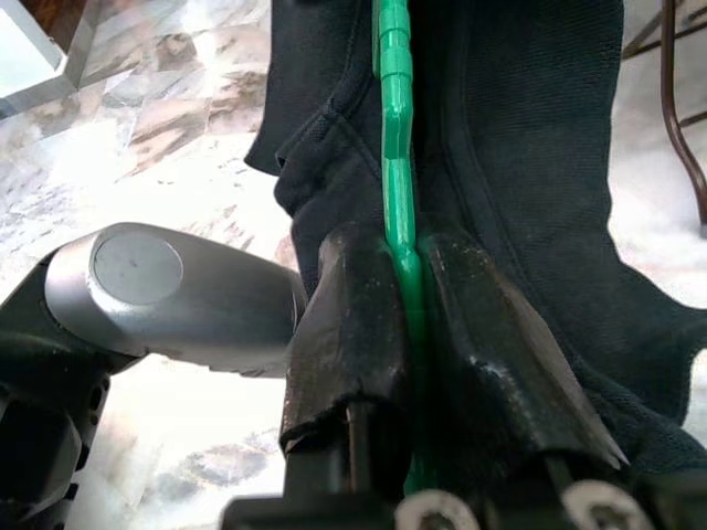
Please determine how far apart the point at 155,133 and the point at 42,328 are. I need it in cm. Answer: The vector from the point at 155,133 to the point at 42,328 has a length of 119.7 centimetres.
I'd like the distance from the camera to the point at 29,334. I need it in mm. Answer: Relative to the camera, the point at 29,334 sits at a depth of 229 millimetres.
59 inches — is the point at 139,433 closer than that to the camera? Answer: yep
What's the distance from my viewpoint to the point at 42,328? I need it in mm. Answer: The point at 42,328 has a depth from the camera of 236 millimetres.
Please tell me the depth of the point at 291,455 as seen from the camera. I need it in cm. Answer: Measured from the camera, the point at 291,455 is 6.7 centimetres away.
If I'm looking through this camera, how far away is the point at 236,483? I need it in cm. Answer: Looking through the camera, the point at 236,483 is about 80.4 centimetres away.
